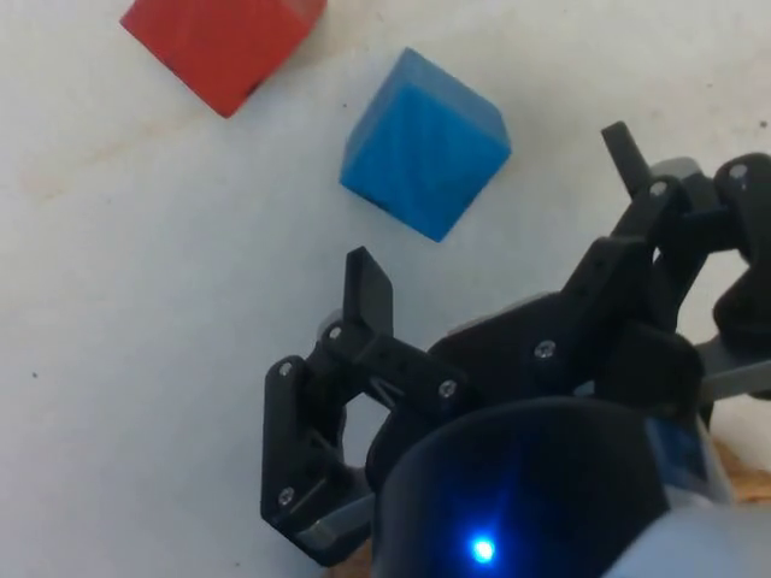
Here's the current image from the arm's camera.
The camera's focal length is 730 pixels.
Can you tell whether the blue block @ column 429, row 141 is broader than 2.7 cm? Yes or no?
Yes
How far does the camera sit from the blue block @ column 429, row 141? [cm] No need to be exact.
Roughly 28 cm
